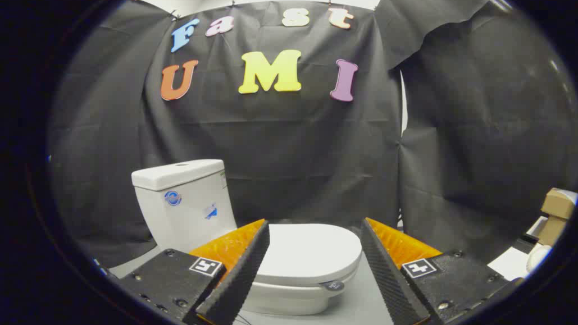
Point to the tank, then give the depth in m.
(185, 202), 0.422 m

